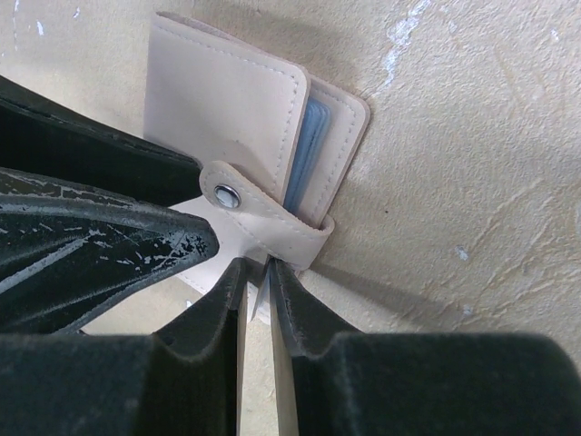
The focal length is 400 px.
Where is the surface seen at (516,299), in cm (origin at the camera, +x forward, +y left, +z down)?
(11.8, -6.5, 2.4)

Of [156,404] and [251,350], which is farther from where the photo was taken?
[251,350]

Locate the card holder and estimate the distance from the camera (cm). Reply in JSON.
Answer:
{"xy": [224, 100], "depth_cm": 12.6}

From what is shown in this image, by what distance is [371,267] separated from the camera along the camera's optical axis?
0.459ft

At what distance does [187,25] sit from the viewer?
124 mm

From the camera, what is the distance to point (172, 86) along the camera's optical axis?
134 mm

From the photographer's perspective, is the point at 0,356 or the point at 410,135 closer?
the point at 0,356

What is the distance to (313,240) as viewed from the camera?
135 millimetres

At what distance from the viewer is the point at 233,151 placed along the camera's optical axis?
0.434 ft

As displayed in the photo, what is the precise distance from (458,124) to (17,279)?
12.2cm

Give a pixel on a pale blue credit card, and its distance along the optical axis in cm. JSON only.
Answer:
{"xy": [312, 136], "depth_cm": 12.8}

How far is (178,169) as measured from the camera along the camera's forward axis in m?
0.13

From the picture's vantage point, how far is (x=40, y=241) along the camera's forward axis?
9.2cm

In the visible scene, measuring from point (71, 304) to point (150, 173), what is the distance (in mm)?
49

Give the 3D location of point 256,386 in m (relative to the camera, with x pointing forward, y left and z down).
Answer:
(0.205, 0.018, 0.089)

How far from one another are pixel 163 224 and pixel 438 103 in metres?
0.08

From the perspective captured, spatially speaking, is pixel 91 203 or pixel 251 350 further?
pixel 251 350

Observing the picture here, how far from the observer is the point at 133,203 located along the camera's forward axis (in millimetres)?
103
